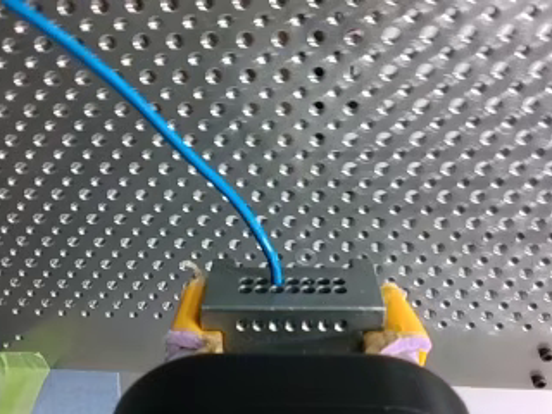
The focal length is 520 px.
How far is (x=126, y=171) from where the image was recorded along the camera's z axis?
0.34 m

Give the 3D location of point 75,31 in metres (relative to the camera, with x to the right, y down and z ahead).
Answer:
(-0.114, -0.099, 0.301)

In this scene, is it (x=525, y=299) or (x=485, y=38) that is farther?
(x=525, y=299)

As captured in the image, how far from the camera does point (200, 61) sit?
0.30 metres

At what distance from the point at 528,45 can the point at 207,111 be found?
0.592 feet

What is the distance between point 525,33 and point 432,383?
25.1 centimetres

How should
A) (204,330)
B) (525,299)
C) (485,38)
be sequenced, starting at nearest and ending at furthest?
1. (204,330)
2. (485,38)
3. (525,299)

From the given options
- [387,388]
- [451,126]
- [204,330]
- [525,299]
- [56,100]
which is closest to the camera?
[387,388]

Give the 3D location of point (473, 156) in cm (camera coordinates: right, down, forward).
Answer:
(11.7, -3.0, 30.8)

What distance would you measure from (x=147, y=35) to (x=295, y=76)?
0.09m

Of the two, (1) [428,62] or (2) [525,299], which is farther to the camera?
(2) [525,299]

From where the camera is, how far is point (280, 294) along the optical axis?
0.12 meters

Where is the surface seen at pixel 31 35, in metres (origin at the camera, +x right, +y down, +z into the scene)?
(-0.140, -0.098, 0.305)

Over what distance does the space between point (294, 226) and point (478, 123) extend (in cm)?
13.1

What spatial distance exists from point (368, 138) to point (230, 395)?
0.26m

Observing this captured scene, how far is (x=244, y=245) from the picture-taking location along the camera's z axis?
0.36 m

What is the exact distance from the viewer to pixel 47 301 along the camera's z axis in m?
0.42

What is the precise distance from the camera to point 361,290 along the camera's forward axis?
0.12 meters

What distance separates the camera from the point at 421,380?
0.07 m

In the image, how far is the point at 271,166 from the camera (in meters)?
0.33

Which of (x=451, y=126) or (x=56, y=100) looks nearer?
(x=451, y=126)

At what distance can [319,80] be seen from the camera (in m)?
0.30
